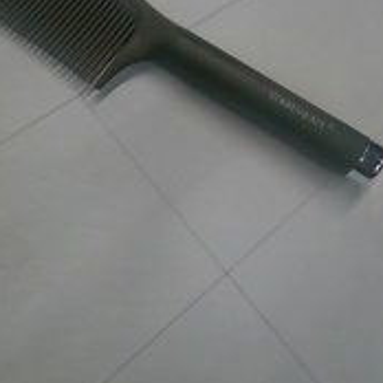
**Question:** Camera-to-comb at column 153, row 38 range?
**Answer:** 0.195 meters

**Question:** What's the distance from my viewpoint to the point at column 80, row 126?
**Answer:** 0.187 meters

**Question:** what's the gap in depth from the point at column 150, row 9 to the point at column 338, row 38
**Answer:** 0.030 meters

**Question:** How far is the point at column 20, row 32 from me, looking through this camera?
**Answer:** 0.194 meters

